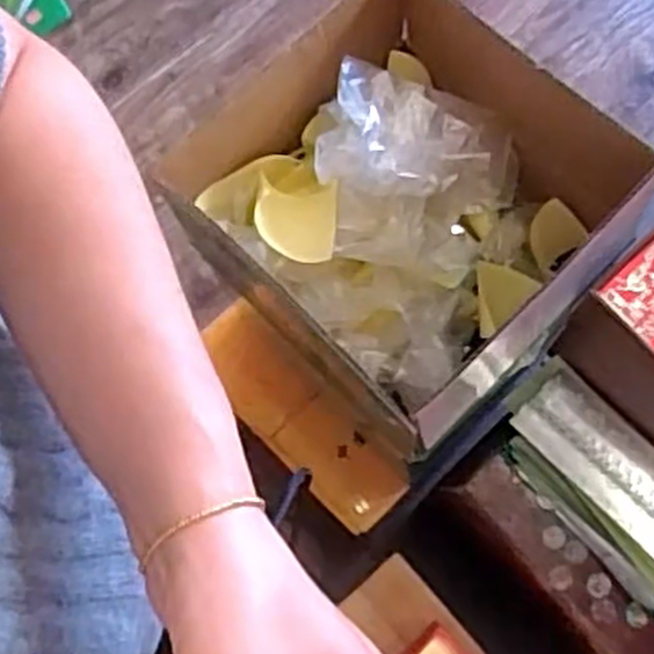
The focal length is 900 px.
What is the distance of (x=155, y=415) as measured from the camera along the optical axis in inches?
12.03

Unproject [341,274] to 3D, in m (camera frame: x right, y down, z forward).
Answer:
(0.013, -0.047, 0.785)

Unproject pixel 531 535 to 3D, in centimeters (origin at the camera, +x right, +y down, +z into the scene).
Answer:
(20.5, 20.8, 88.9)

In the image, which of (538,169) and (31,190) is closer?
(31,190)

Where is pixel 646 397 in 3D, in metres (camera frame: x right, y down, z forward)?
(0.309, 0.068, 0.844)

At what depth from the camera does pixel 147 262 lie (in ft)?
1.117

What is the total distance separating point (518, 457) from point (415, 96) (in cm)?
36.6

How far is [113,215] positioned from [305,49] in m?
0.428

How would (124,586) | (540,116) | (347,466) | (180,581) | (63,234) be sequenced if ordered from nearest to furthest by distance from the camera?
(180,581) → (63,234) → (124,586) → (540,116) → (347,466)

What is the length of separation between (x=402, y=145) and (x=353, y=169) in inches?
1.84

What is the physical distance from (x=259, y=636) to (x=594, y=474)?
0.628m

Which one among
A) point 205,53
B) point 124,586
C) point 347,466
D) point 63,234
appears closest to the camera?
point 63,234

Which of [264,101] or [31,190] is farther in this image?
[264,101]

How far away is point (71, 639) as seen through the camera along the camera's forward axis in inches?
13.10

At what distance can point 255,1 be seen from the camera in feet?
4.898

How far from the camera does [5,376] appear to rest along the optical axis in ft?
1.211

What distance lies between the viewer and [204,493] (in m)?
0.290

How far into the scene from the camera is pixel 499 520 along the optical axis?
2.950ft

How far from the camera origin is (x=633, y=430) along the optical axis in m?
0.851

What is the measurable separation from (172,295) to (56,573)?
10.8 cm

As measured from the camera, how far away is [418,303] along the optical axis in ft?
2.575

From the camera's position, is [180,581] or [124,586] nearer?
[180,581]

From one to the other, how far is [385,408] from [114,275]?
331 millimetres
